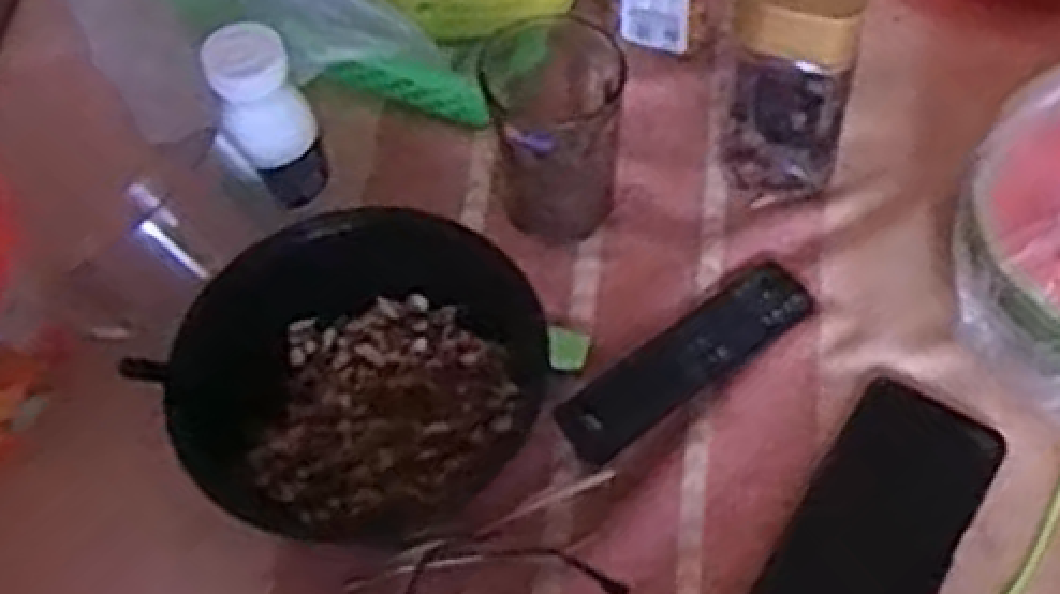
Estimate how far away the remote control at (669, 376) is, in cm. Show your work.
Edges: (570, 447), (796, 277)
Physical span across the view ~ 14.5 cm
Span in the image = sqrt((796 - 570)**2 + (447 - 277)**2) = 283 px
Focal length ~ 1370 px
Depth = focal length * physical span / span in the image = 1370 * 14.5 / 283 = 70.2 cm
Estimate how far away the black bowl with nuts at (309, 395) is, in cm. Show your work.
Edges: (214, 505), (496, 245)
Physical span across the view ~ 18.2 cm
Span in the image = sqrt((496 - 214)**2 + (505 - 245)**2) = 384 px
Depth = focal length * physical span / span in the image = 1370 * 18.2 / 384 = 64.9 cm
